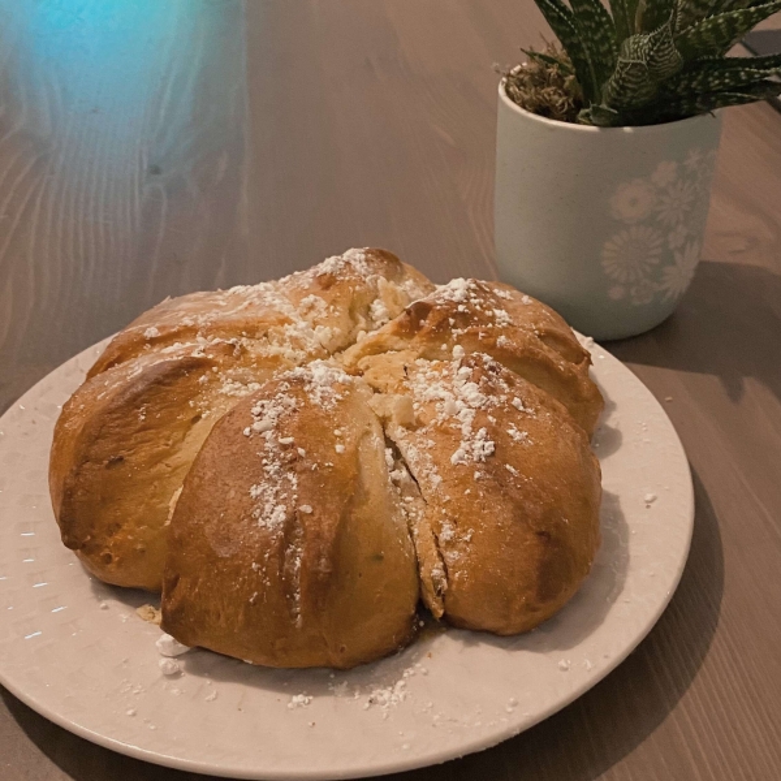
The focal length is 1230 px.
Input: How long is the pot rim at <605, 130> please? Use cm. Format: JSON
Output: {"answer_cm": 9.0}
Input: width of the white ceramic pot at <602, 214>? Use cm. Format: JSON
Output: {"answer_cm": 9.7}
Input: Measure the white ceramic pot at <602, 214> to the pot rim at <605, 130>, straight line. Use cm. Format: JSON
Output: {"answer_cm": 3.8}
